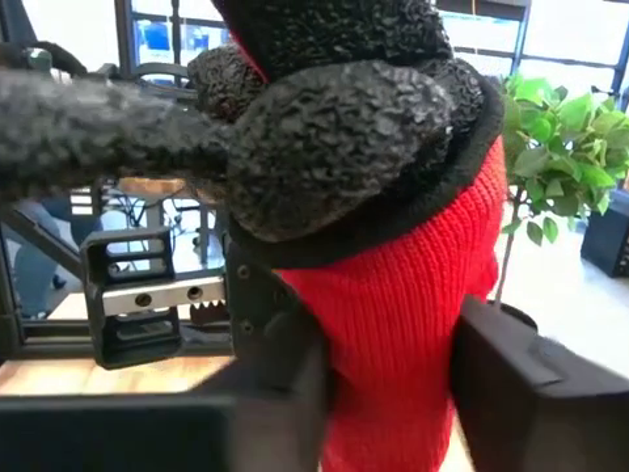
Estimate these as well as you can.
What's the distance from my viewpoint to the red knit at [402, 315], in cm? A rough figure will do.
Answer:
It's 8 cm away.
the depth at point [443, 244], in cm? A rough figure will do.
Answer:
Approximately 7 cm.
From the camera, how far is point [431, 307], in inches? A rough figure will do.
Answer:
3 in.
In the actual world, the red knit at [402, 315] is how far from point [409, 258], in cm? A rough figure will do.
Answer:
~1 cm
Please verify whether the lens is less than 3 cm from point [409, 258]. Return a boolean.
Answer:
False
